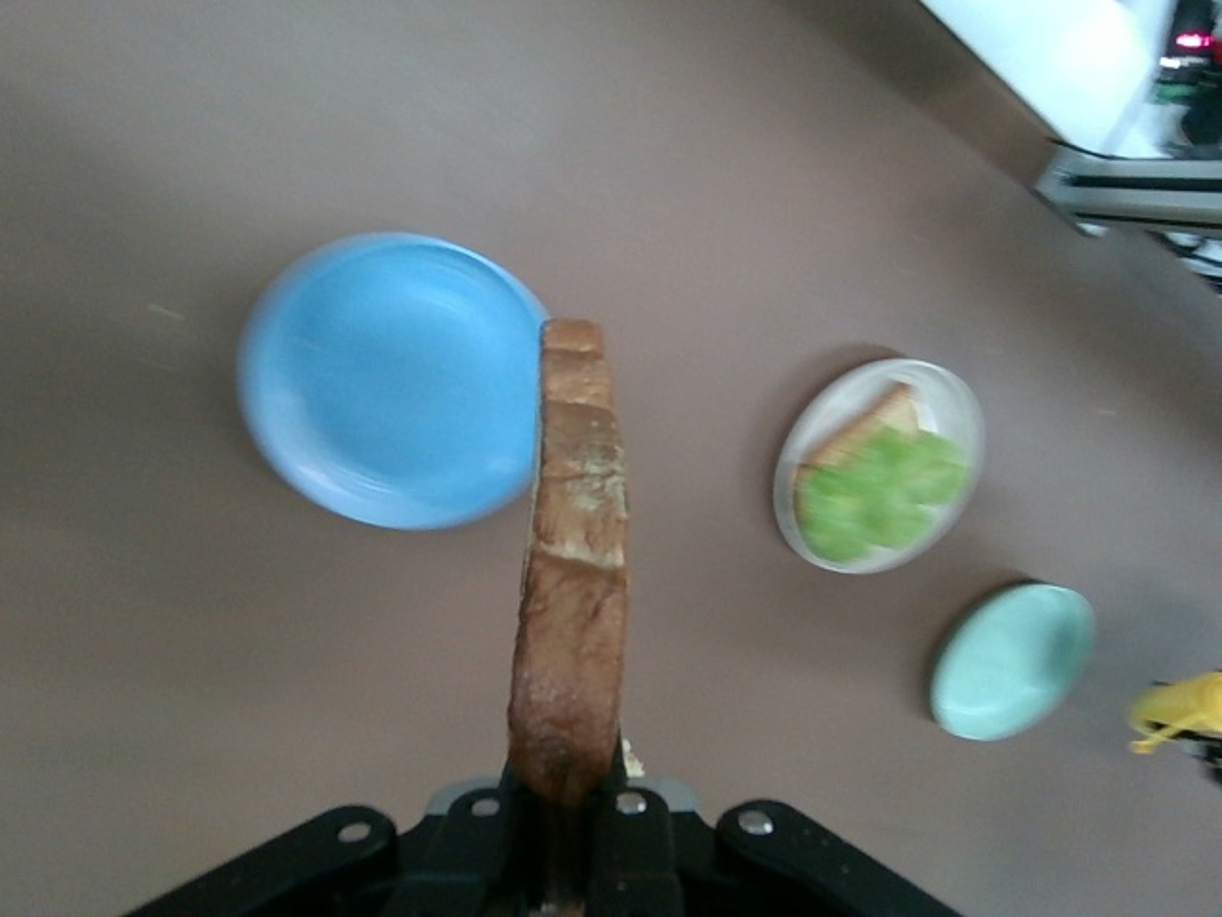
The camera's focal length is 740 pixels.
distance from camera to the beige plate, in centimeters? 62.9
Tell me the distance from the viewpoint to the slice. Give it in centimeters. 13.1
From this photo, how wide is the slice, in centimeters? 1.8
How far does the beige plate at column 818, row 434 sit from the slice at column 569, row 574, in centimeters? 53.1
